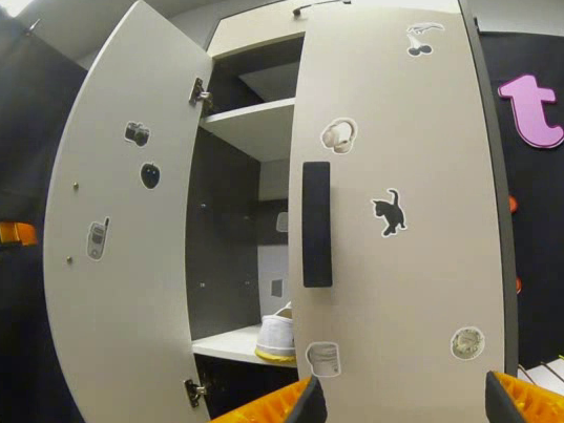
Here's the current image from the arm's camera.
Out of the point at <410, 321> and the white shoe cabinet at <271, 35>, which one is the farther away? The white shoe cabinet at <271, 35>.
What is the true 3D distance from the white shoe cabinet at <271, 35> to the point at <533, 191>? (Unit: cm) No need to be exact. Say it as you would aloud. Eighty-one centimetres.
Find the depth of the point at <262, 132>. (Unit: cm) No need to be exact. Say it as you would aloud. Sixty-nine centimetres.
